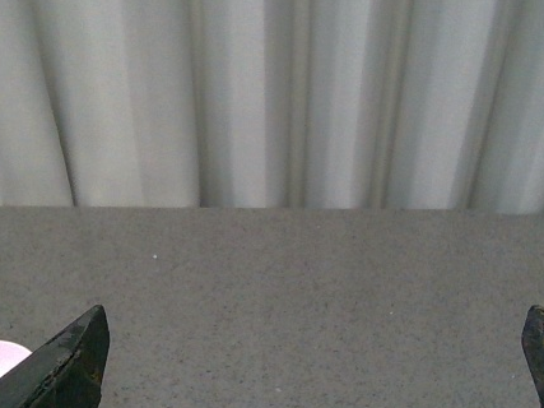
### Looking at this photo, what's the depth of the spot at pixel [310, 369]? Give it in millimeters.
459

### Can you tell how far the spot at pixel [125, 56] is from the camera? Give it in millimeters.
583

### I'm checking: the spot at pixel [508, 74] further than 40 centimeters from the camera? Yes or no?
yes

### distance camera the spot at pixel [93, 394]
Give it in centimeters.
9.1

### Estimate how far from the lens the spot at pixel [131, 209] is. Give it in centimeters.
69.1

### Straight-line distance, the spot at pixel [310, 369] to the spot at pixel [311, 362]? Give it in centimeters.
0.7

